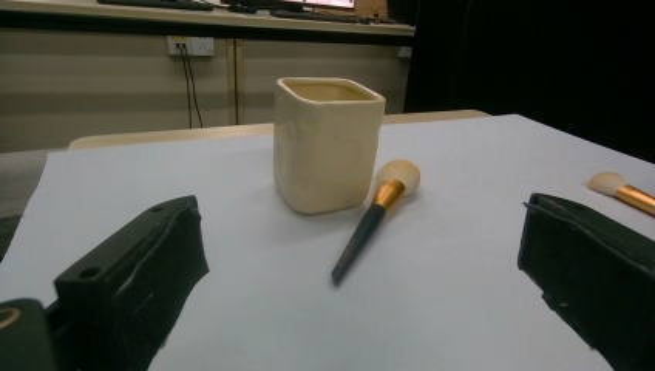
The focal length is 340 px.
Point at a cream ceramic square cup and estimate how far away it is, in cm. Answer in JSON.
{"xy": [328, 110], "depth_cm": 26.1}
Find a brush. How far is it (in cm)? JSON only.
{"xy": [399, 173], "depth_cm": 35.2}
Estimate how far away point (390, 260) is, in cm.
27.2
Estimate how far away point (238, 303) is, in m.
0.221
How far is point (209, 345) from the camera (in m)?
0.194
